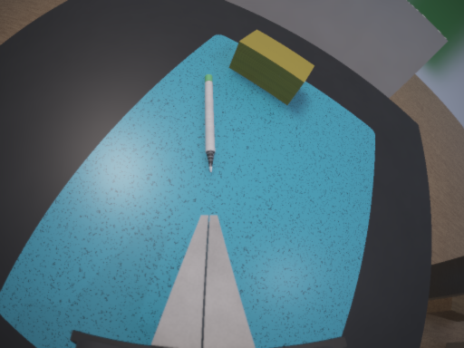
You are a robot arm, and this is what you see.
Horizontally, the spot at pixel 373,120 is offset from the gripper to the right.
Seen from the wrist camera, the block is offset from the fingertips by 6.4 cm right.
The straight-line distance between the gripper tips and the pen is 11.9 cm.
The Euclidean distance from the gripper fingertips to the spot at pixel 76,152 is 14.2 cm.
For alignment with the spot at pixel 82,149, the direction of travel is left.
